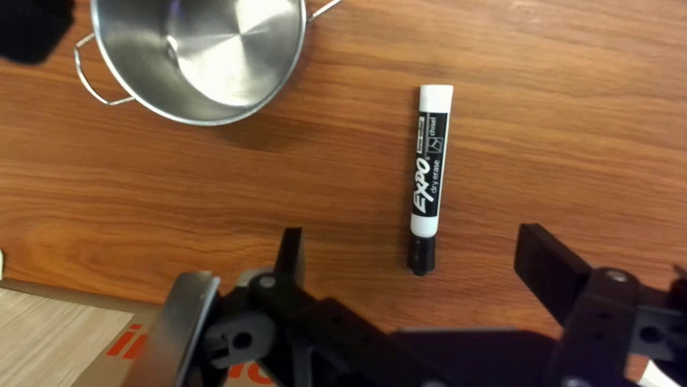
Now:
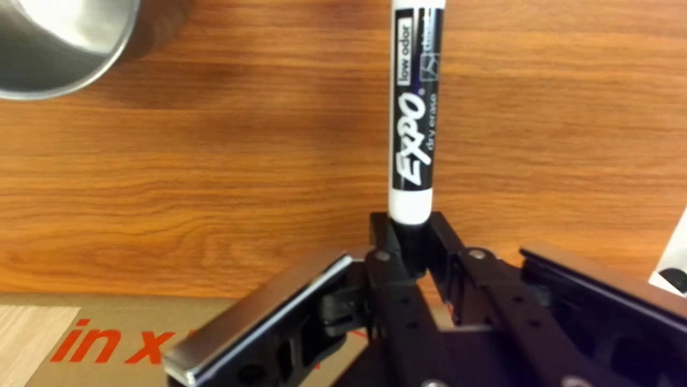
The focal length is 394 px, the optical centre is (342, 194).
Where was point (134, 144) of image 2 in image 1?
[225, 175]
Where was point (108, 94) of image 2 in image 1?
[218, 133]
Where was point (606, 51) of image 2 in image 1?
[607, 151]
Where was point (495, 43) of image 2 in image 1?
[521, 133]
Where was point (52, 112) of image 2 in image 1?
[170, 141]
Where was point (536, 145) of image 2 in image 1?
[550, 218]
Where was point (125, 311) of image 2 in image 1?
hidden
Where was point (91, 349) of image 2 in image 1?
[140, 350]
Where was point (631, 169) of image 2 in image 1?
[630, 250]
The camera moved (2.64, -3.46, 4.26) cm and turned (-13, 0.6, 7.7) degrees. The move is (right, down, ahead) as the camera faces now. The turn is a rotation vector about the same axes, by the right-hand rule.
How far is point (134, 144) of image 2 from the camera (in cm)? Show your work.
In image 1: (225, 175)
Lens distortion: small
Without the rotation = (225, 175) rotated by (13, -0.6, -7.7) degrees = (209, 100)
Disparity in x = 209 - 134 = 75 px
Pixels from centre = 209 - 342 = -133 px
Depth = (focal length × move right - pixels from centre × move ahead) / disparity = (394 × 2.64 - (-133) × 4.26) / 75 = (1040.16 - (-566.58)) / 75 = 1606.74 / 75 = 21.4 cm
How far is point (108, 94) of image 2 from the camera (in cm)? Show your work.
In image 1: (218, 133)
Lens distortion: small
Without the rotation = (218, 133) rotated by (13, -0.6, -7.7) degrees = (192, 55)
Disparity in x = 192 - 108 = 84 px
Pixels from centre = 192 - 342 = -150 px
Depth = (focal length × move right - pixels from centre × move ahead) / disparity = (394 × 2.64 - (-150) × 4.26) / 84 = (1040.16 - (-639)) / 84 = 1679.16 / 84 = 20.0 cm
